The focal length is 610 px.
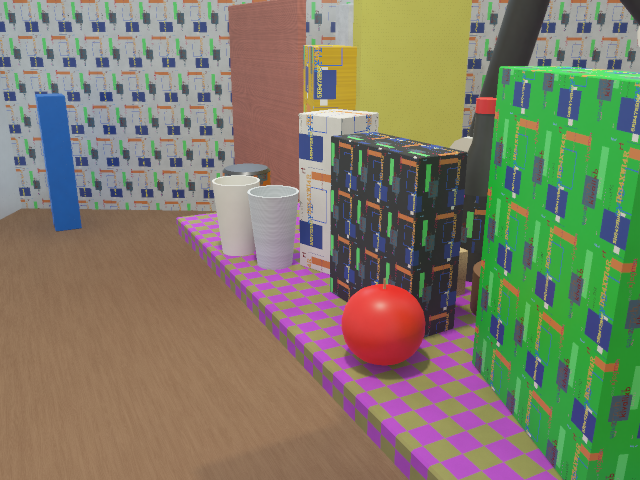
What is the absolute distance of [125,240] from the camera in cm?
350.6

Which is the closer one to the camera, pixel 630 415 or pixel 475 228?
pixel 630 415

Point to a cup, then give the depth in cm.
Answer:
(235, 213), 85.4 cm

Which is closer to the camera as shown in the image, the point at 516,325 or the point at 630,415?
the point at 630,415

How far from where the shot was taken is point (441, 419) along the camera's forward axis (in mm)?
505

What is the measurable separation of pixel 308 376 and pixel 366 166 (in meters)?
1.561

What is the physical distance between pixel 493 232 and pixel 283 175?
2.230 m

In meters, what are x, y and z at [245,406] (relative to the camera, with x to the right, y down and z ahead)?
(-0.237, 0.531, 1.931)

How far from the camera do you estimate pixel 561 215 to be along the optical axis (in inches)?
16.57

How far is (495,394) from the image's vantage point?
1.773ft

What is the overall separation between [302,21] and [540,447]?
2.184 meters

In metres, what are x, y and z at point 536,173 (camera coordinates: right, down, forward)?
(0.161, -0.050, 0.452)

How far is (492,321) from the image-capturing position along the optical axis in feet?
1.772

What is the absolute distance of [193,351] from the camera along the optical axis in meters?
2.269

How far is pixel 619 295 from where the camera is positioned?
36.4 cm

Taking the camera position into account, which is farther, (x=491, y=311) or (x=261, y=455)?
(x=261, y=455)

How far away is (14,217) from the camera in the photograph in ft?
12.948

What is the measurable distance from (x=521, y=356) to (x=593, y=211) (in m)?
0.154
